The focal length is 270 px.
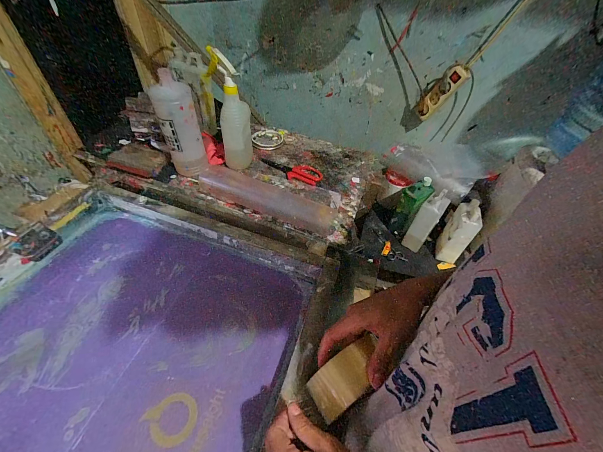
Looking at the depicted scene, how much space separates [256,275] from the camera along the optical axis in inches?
20.27

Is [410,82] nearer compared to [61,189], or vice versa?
[61,189]

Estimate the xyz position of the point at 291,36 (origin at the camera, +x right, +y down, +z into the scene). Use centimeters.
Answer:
(-3.5, -65.7, 92.3)

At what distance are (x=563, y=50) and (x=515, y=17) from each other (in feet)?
0.576

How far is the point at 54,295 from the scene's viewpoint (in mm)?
450

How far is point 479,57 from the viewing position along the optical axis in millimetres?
813

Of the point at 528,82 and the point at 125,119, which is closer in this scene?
the point at 125,119

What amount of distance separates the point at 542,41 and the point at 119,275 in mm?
1251

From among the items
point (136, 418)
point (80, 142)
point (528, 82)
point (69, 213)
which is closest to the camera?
point (136, 418)

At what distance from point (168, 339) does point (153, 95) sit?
0.470 metres

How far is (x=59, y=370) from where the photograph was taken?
0.380 m

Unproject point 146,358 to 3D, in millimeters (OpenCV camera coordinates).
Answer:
(-234, 199, 400)

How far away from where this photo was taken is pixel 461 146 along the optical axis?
3.057 ft

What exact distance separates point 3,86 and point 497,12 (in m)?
1.255

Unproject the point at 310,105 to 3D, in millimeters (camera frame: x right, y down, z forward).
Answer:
(36, -498, 1098)

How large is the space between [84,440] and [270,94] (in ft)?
3.756

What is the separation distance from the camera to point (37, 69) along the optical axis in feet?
2.101

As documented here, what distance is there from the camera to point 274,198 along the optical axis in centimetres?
63.4

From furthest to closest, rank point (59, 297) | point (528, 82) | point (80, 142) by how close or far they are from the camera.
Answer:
1. point (528, 82)
2. point (80, 142)
3. point (59, 297)

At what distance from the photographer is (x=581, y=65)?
0.782 meters

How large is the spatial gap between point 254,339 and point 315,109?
0.957 metres

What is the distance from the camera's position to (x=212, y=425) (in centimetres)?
35.3

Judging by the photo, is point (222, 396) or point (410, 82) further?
point (410, 82)
